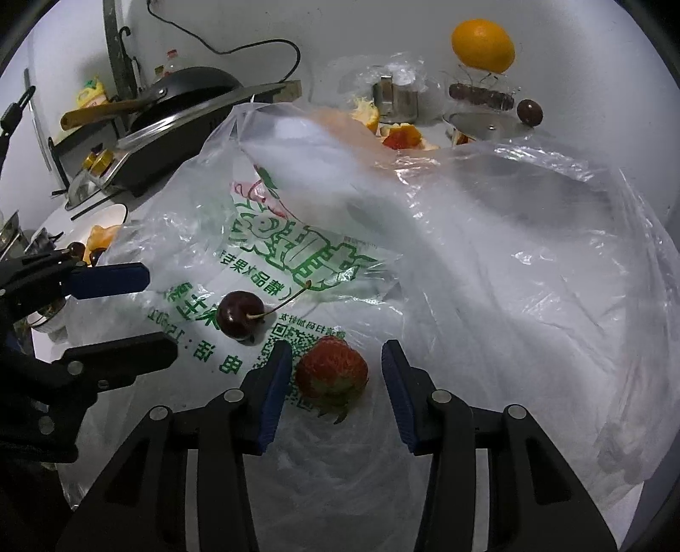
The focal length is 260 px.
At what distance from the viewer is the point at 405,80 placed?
0.309 metres

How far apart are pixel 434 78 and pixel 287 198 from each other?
39.6 cm

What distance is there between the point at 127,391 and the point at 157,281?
9.4 cm

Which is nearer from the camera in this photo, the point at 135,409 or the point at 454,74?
the point at 135,409

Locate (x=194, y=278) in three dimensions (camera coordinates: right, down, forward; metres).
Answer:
(-0.108, 0.001, 0.179)

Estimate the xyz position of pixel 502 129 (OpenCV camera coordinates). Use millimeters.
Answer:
(161, -143, 184)

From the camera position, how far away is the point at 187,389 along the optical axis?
12.4 centimetres

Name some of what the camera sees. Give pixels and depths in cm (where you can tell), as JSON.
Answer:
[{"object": "strawberry", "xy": [332, 375], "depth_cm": 10.1}, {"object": "printed plastic bag", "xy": [467, 263]}]

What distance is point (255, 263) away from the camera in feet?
0.611

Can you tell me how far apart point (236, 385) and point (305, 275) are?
0.077 meters

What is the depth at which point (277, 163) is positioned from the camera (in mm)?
132

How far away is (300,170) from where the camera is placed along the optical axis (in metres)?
0.129

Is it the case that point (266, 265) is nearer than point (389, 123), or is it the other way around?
point (266, 265)

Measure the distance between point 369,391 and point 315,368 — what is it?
3.5 centimetres

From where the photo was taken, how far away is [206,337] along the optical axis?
0.147 meters

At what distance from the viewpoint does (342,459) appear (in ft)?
0.324

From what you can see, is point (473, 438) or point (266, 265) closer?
point (473, 438)

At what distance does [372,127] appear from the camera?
0.907 ft
